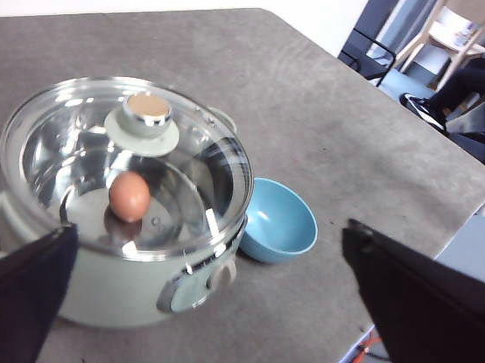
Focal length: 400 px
Along the gripper's pointing direction, the steamer at (114, 206) lies ahead of the fingertips by 25 cm.
Along the gripper's pointing direction, the brown egg at (129, 195) lies ahead of the fingertips by 26 cm.
To center on the brown egg at (129, 195), the arm must translate left.
I need to move sideways to line up with the steamer at (114, 206), and the move is 10 cm to the left.
